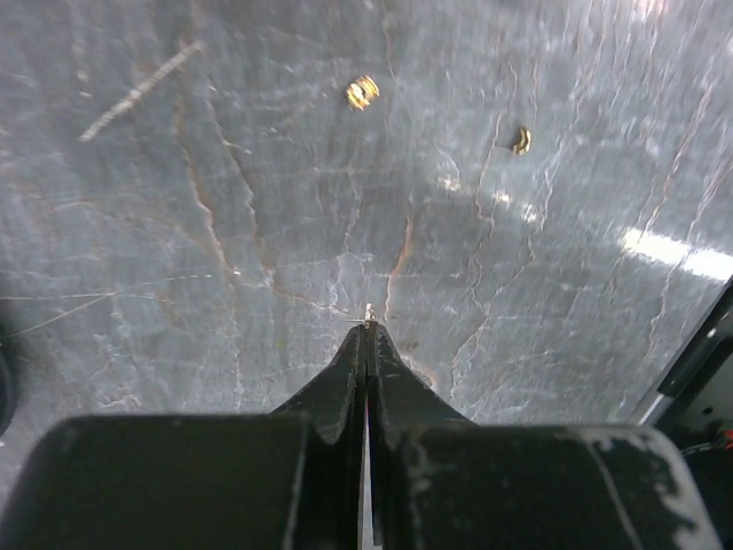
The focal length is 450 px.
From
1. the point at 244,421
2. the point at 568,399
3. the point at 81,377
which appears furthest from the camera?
the point at 568,399

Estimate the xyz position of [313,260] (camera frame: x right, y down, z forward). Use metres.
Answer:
(-0.030, -0.008, 0.226)

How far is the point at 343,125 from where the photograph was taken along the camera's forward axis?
19.7cm

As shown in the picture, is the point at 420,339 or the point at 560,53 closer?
the point at 560,53

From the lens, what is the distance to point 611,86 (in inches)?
7.72

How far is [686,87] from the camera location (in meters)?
0.20

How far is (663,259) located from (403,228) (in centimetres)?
14.2

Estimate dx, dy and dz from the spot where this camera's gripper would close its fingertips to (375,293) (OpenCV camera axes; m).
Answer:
(0.003, -0.010, 0.087)

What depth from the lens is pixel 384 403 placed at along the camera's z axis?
0.09 m

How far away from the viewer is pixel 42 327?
233 millimetres

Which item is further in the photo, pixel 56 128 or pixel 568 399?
pixel 568 399

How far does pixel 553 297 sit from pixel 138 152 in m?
0.22

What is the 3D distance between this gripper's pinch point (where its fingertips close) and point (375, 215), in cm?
8.3

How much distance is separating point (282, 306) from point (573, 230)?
0.506 feet

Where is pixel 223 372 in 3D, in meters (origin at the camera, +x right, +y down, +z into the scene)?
(-0.084, 0.054, 0.254)

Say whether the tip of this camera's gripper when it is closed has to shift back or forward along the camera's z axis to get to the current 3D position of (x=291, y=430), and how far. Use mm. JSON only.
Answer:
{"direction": "back", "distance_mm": 115}

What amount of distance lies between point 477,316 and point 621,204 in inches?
3.60

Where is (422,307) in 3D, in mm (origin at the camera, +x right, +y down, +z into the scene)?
(26, 17, 242)

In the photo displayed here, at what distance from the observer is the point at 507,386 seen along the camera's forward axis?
271 mm

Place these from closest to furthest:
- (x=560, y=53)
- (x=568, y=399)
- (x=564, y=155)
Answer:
(x=560, y=53) < (x=564, y=155) < (x=568, y=399)

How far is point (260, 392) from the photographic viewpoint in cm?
26.2

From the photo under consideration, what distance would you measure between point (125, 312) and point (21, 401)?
3.61 inches

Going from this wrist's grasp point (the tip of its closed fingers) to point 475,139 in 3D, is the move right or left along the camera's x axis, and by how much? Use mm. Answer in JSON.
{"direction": "right", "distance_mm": 48}

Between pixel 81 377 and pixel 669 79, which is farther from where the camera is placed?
pixel 81 377

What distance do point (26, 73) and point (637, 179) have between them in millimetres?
273

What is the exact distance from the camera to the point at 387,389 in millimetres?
92

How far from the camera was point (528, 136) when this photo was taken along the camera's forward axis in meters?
0.20
